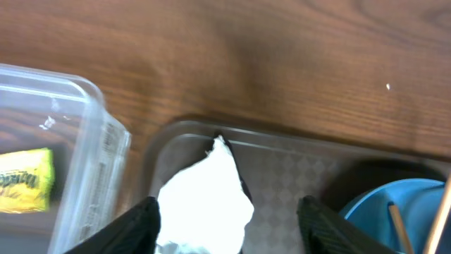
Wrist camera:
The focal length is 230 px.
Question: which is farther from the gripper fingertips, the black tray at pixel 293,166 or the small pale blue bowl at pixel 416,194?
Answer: The small pale blue bowl.

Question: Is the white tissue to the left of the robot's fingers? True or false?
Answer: True.

